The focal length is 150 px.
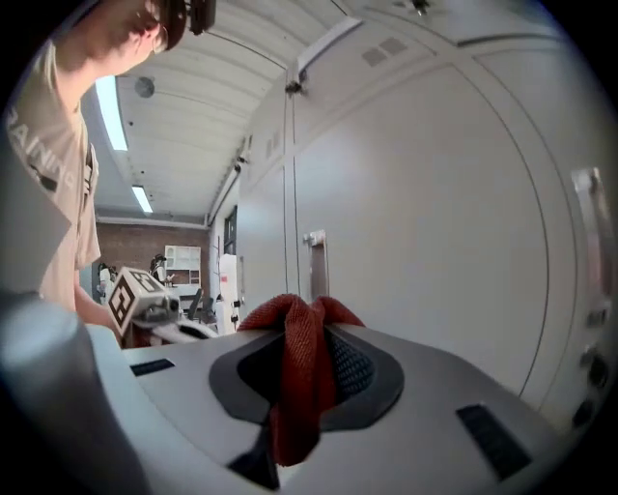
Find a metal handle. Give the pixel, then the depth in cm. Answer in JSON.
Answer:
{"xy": [314, 254], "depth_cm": 19.1}

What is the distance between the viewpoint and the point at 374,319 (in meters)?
0.128

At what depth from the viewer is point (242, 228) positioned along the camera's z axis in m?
0.405

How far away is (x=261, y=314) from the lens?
0.287 feet

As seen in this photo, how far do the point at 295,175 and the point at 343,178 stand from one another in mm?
100

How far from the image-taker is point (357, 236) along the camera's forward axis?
147 millimetres

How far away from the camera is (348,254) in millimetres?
155

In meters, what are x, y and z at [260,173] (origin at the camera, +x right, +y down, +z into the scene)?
(-0.129, -0.193, 0.341)

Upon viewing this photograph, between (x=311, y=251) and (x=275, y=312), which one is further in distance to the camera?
(x=311, y=251)

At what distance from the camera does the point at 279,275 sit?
251 mm

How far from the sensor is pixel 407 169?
0.109m

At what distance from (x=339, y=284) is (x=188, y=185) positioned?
11.858ft

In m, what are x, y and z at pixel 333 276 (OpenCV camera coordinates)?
(0.027, 0.032, 0.167)

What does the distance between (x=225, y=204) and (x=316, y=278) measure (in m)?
3.494

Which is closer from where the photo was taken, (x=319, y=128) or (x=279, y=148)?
(x=319, y=128)

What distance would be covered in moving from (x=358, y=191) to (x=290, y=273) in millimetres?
153

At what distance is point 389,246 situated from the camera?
0.122 metres

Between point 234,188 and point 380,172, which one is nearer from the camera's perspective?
point 380,172

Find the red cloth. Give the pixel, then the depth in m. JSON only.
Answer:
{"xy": [307, 334], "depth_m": 0.081}
